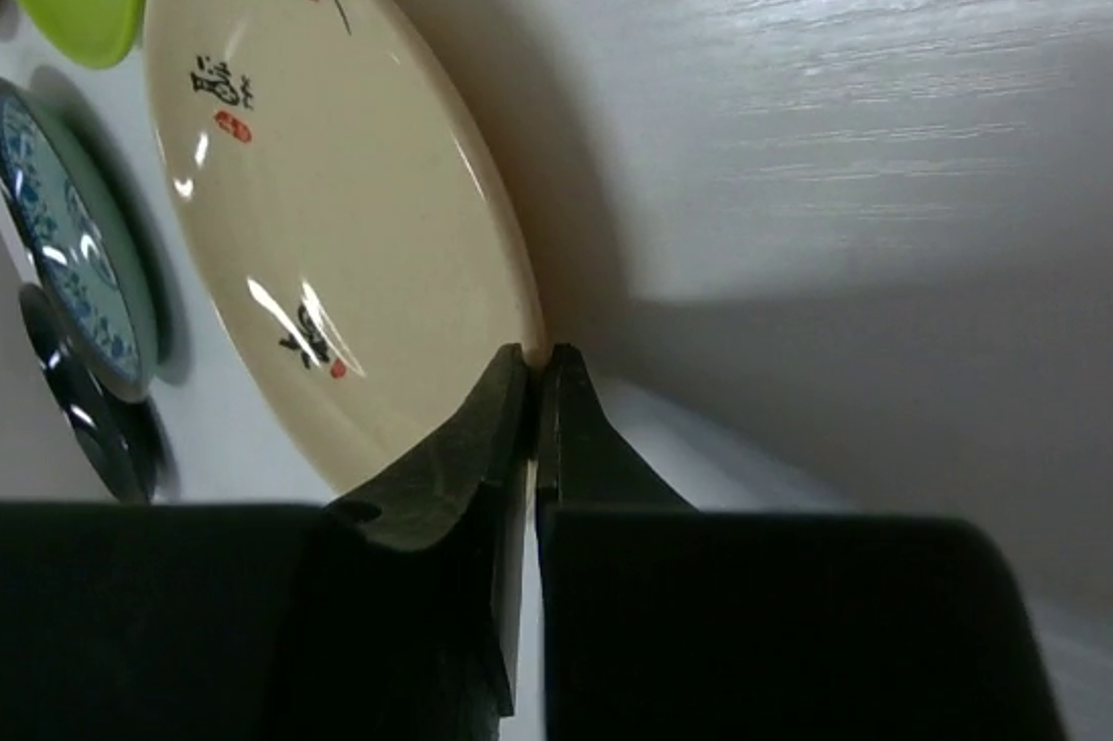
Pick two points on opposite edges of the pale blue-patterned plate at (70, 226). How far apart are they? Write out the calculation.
Actual size ≈ 13.8 cm
Edges: (1, 80), (147, 384)
Size in pixels = √((147 - 1)² + (384 - 80)²) = 337 px
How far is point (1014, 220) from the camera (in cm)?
9.0
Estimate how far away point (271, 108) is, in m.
0.19
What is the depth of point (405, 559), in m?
0.04
